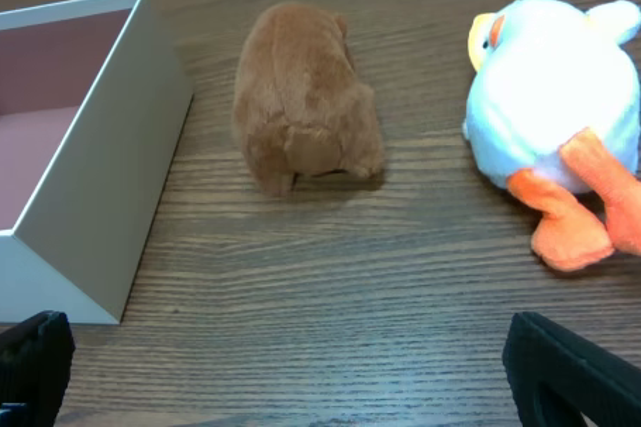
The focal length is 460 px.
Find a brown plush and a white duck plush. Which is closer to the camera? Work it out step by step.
Brown plush: pixel (303, 95), depth ≈ 23.1 cm
White duck plush: pixel (561, 104), depth ≈ 20.7 cm
Comparison: 20.7 < 23.1
Closer to the camera: white duck plush
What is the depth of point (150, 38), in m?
0.296
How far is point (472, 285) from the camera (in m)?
0.221
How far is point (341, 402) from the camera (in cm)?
20.0
